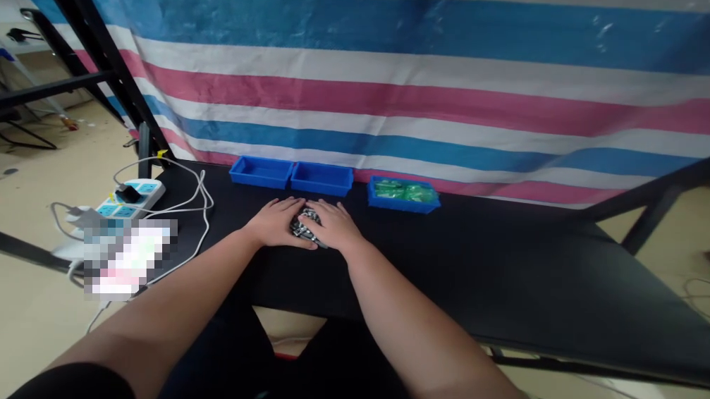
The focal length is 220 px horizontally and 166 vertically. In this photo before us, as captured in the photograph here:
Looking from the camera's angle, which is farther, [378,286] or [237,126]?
[237,126]

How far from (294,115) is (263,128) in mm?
89

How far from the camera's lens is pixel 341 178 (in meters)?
0.554

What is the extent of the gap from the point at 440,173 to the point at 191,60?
60.8 cm

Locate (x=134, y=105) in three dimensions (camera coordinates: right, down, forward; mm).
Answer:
(-461, -264, 341)

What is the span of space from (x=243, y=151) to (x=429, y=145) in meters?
0.435

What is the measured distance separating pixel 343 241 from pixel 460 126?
364 millimetres

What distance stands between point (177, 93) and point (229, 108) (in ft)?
0.373

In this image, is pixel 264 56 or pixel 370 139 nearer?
pixel 264 56

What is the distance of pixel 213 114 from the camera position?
1.286 ft

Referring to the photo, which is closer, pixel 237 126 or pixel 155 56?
pixel 155 56

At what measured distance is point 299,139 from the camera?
482 mm

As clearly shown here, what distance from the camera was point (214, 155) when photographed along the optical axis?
53.2 centimetres

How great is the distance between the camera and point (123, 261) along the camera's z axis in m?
0.288

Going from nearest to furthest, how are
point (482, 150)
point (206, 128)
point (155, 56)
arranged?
point (155, 56) → point (206, 128) → point (482, 150)

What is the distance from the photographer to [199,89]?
1.096 ft

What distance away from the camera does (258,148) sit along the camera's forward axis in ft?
1.631

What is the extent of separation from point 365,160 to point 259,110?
0.970 feet

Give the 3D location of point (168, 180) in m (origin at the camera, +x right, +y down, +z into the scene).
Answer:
(-0.472, -0.060, 0.460)

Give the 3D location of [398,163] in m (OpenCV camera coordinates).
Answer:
(0.099, -0.118, 0.577)

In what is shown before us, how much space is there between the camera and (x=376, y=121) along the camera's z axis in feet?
1.495

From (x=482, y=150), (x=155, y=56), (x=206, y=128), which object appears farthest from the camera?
(x=482, y=150)

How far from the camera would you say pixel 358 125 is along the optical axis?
0.456 m
